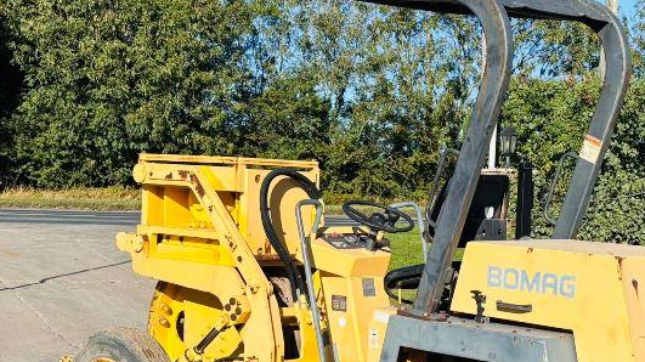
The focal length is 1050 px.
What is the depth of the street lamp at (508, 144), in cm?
893.8
